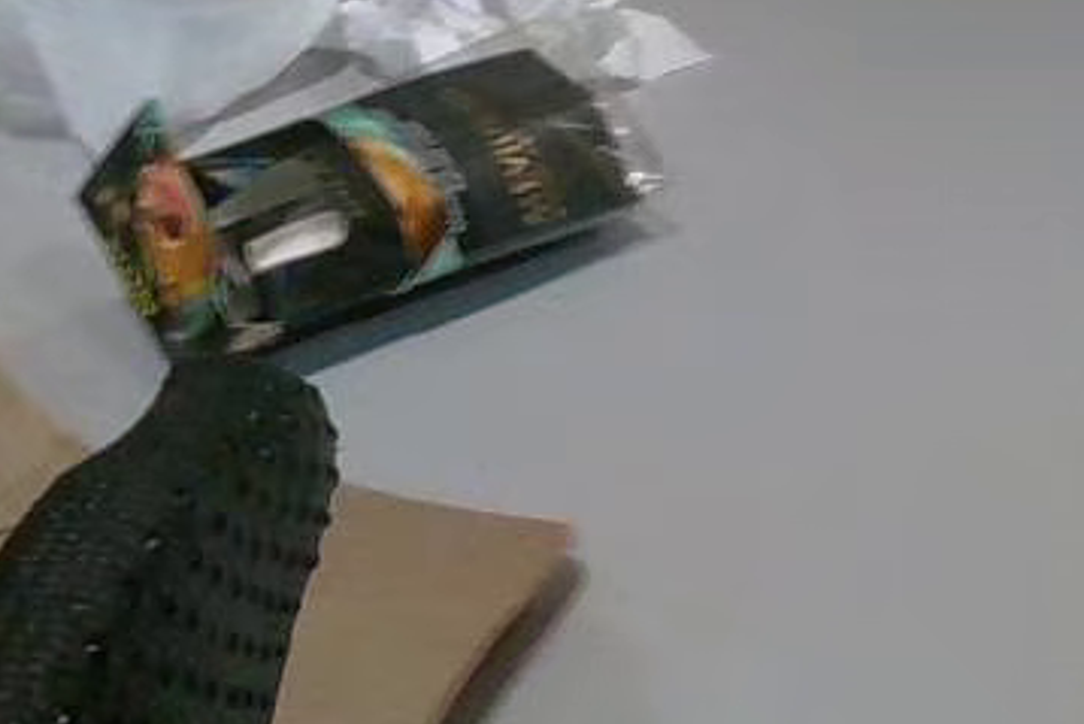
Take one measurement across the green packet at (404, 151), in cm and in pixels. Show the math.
True span ≈ 9.5 cm
Opposite edges: (112, 262), (583, 84)
Span in pixels = √((583 - 112)² + (262 - 84)²) = 504 px
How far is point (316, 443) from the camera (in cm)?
9.3
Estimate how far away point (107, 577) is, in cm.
6.4
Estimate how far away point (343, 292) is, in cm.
21.1
